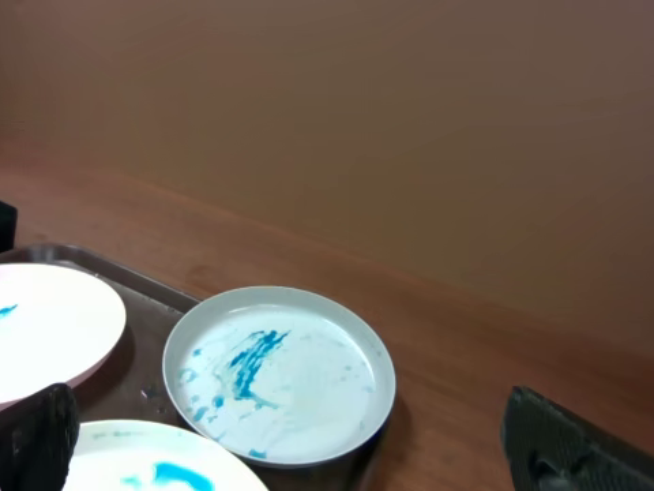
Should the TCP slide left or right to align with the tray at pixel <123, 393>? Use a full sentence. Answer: Relative to the end effector, the tray at pixel <123, 393> falls on the left.
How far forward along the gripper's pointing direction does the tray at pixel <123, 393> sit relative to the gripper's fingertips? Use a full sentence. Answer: In the gripper's forward direction, the gap from the tips to the tray at pixel <123, 393> measures 0.181 meters.
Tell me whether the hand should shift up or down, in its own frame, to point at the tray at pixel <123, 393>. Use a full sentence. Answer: For pointing at the tray at pixel <123, 393>, the required vertical shift in the end effector's frame is down.
